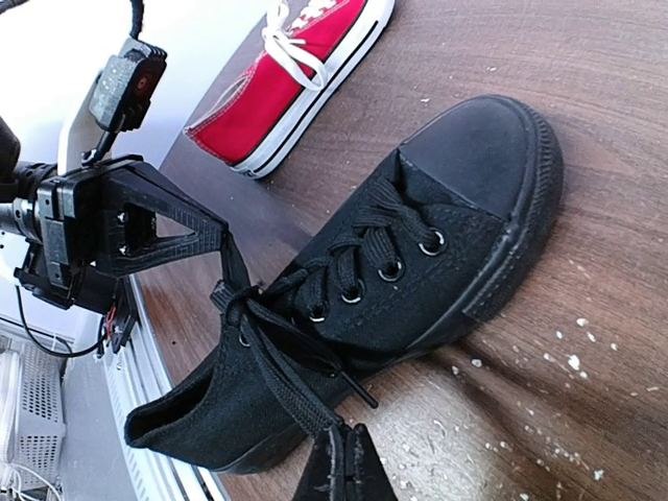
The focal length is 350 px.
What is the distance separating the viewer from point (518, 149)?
0.365 feet

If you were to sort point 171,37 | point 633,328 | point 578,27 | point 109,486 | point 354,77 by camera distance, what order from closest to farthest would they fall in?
point 633,328 → point 578,27 → point 354,77 → point 109,486 → point 171,37

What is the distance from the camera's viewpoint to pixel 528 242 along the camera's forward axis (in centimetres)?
11.3

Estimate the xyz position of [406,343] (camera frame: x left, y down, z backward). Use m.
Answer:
(-0.024, 0.035, -0.124)

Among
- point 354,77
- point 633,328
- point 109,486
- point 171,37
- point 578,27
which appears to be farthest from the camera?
point 171,37

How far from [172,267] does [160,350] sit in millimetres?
91

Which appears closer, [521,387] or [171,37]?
[521,387]

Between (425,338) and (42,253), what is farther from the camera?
(42,253)

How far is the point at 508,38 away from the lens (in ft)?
0.590

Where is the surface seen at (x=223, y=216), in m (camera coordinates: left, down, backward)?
(0.106, -0.029, -0.314)

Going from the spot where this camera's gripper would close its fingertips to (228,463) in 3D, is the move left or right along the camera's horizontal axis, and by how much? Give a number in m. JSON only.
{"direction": "left", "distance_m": 0.058}

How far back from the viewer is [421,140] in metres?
0.144

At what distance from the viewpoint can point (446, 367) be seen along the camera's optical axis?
0.140 m

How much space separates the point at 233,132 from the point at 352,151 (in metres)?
0.097

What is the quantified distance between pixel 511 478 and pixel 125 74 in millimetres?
258

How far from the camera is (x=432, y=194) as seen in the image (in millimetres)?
125

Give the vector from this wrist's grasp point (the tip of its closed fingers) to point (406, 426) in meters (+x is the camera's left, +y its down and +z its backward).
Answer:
(-0.028, 0.023, -0.048)

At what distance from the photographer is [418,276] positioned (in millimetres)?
118

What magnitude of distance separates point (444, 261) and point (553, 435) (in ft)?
0.260

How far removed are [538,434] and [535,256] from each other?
0.068m

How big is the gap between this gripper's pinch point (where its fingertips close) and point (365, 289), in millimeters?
52

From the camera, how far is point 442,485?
119mm

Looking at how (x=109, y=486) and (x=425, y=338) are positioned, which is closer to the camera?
(x=425, y=338)

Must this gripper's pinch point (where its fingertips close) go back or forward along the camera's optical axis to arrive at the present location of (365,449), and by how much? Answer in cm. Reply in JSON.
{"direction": "back", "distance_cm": 1.7}

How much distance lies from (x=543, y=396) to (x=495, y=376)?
0.022 meters

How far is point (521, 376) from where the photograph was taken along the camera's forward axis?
11.8cm

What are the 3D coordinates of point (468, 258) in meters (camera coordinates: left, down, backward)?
(-0.043, 0.003, -0.114)
